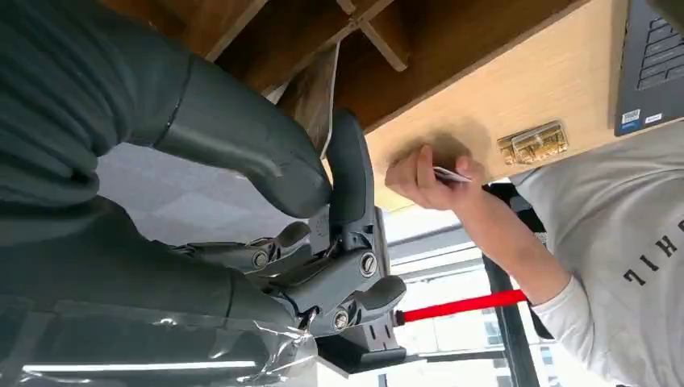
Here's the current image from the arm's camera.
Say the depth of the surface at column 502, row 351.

3.05 meters

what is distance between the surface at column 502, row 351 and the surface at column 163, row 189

3.00 meters

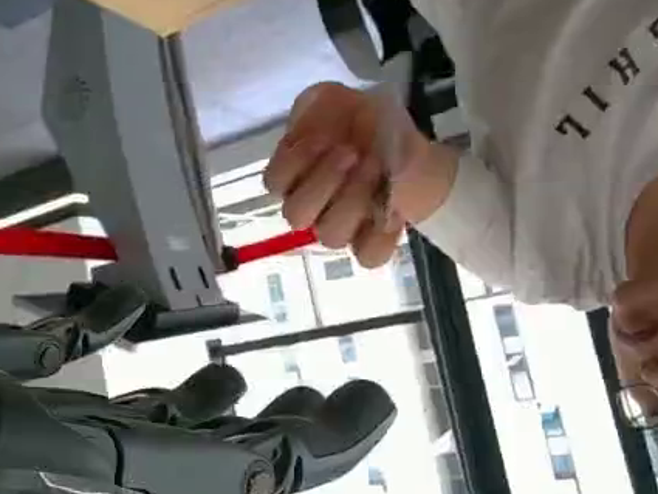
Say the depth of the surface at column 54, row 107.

1.30 meters

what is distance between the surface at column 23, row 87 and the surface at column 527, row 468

2.74 meters

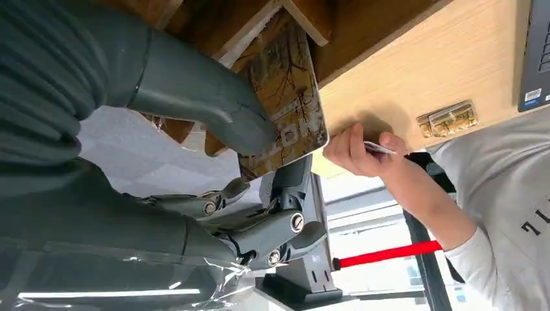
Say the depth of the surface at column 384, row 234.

3.44 meters

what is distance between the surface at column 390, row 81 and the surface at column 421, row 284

3.34 meters

